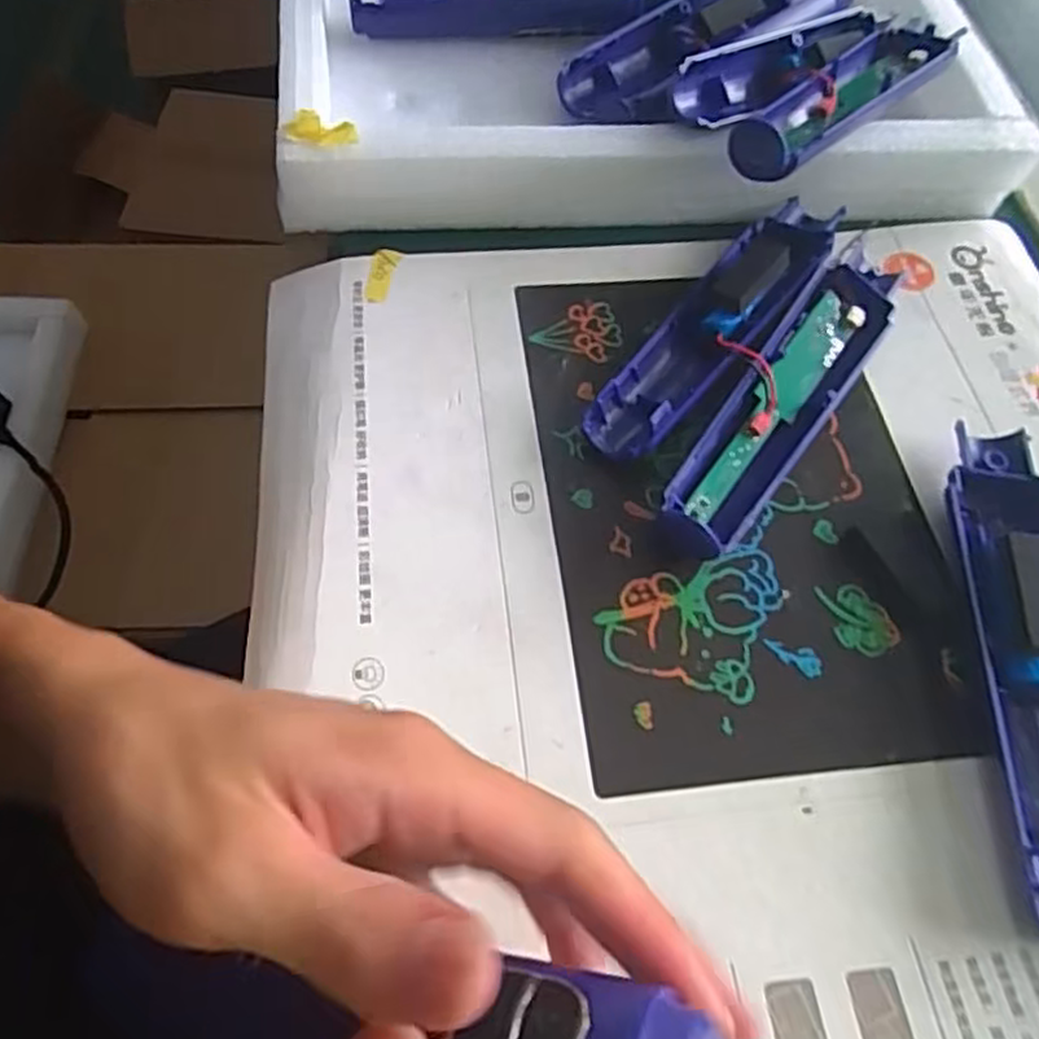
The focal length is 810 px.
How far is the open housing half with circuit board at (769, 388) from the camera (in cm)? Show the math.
Edge pixels: (876, 274), (675, 547)
Actual size ≈ 13.9 cm
Size in the image = √((876 - 675)² + (547 - 274)²) = 339 px
Distance = focal length × actual size / size in the image = 810 × 13.9 / 339 = 33.2 cm
